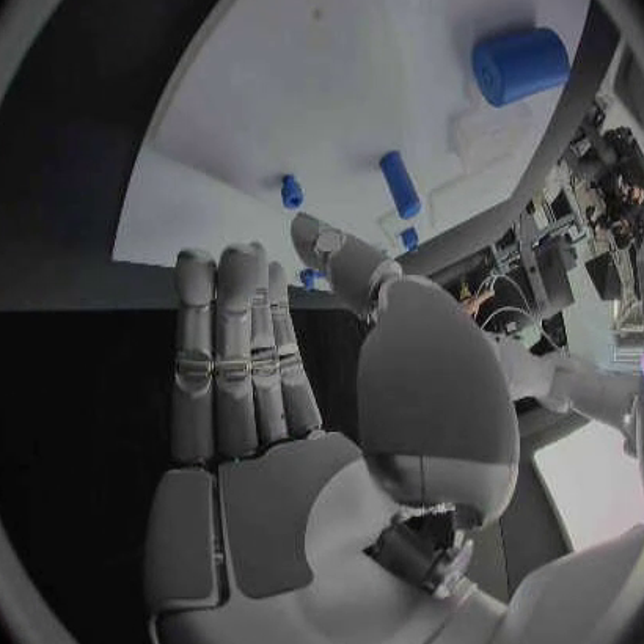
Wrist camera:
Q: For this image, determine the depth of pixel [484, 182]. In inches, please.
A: Looks like 7.9 inches.
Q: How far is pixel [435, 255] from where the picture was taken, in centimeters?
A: 48.4 centimeters.
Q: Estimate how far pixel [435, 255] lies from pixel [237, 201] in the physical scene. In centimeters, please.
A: I get 50.0 centimeters.
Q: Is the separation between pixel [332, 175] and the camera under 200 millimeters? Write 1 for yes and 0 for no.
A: 1
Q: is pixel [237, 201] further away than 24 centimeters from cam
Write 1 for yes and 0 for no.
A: 0
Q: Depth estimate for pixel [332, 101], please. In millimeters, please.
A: The depth is 90 millimeters.
